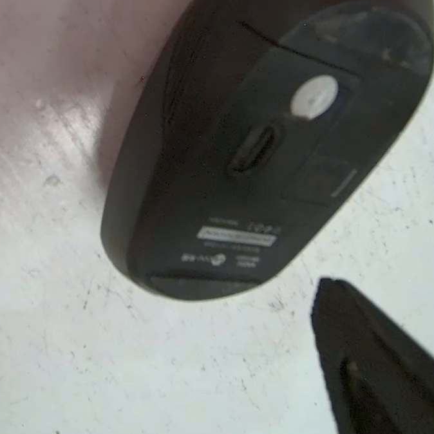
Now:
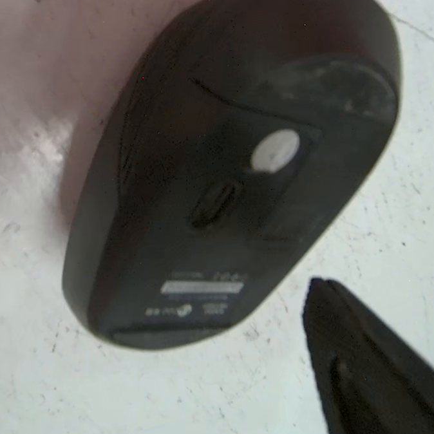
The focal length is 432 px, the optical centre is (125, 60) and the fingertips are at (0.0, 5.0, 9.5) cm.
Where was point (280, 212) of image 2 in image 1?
[315, 163]
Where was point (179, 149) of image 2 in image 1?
[223, 90]
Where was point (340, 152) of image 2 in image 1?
[376, 104]
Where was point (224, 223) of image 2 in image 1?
[262, 170]
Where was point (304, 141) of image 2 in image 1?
[342, 89]
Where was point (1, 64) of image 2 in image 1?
[50, 18]
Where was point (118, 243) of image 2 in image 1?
[159, 185]
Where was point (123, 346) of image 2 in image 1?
[157, 293]
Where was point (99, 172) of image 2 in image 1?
[140, 124]
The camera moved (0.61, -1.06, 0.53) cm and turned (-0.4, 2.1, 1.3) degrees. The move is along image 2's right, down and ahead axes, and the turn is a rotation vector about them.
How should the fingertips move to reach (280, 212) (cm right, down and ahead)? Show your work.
Same point in image 1: (315, 163)
Lens distortion: small
Corrected for the turn = (315, 163) rotated by (0.4, -2.1, -1.3) degrees = (298, 154)
Disparity in y = 154 - 212 = -58 px
Pixels from centre = 154 - 60 = 94 px
Depth = (focal length * move down - pixels from centre * move ahead) / disparity = (432 * (-1.06) - 94 * 0.53) / (-58) = (-457.92 - 49.82) / (-58) = -507.74 / (-58) = 8.8 cm
Right of the camera ~ 3.1 cm
Down from the camera ~ 2.9 cm
From the fingertips = (right, down, depth) - fingertips = (3.1, 2.9, 8.8) - (0.0, 5.0, 9.5) = (3.1, -2.1, -0.7) cm
Would the fingertips close on that exact spot? no
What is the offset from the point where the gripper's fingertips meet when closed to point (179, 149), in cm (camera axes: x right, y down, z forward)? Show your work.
Same point in image 1: (223, 90)
Lens distortion: small
Corrected for the turn = (223, 90) rotated by (0.4, -2.1, -1.3) degrees = (207, 85)
Disparity in y = 85 - 149 = -64 px
Pixels from centre = 85 - 60 = 25 px
Depth = (focal length * move down - pixels from centre * move ahead) / disparity = (432 * (-1.06) - 25 * 0.53) / (-64) = (-457.92 - 13.25) / (-64) = -471.17 / (-64) = 7.4 cm
Right of the camera = (x - centre x) * depth / focal length = (179 - 125) * 7.4 / 432 = 0.9 cm
Down from the camera = (y - centre y) * depth / focal length = (149 - 60) * 7.4 / 432 = 1.5 cm
From the fingertips = (right, down, depth) - fingertips = (0.9, 1.5, 7.4) - (0.0, 5.0, 9.5) = (0.9, -3.5, -2.1) cm
Would the fingertips close on that exact spot? no
